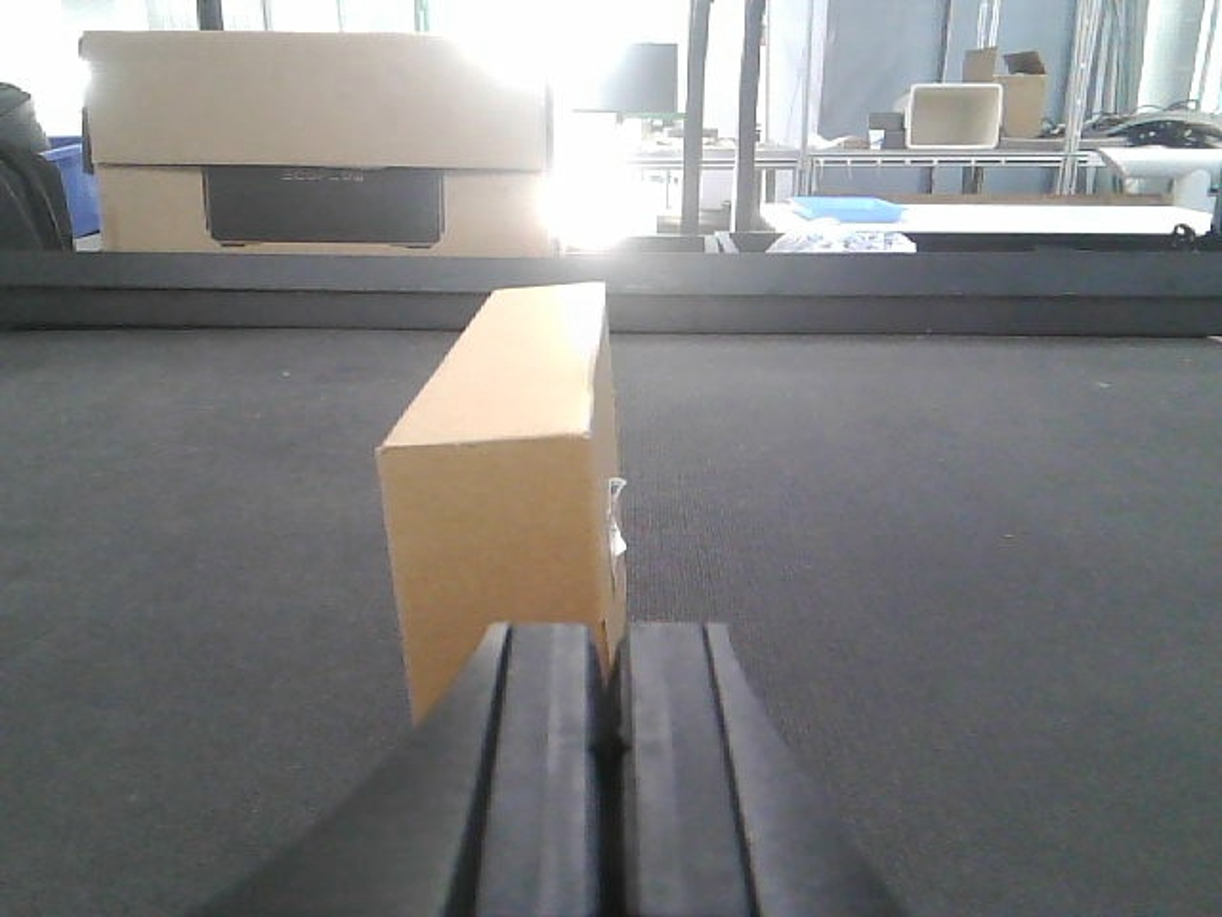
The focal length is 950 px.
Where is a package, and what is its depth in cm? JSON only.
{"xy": [235, 142], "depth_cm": 95.1}
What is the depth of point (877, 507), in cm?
56.5
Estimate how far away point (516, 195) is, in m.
0.967
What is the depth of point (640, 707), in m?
0.094
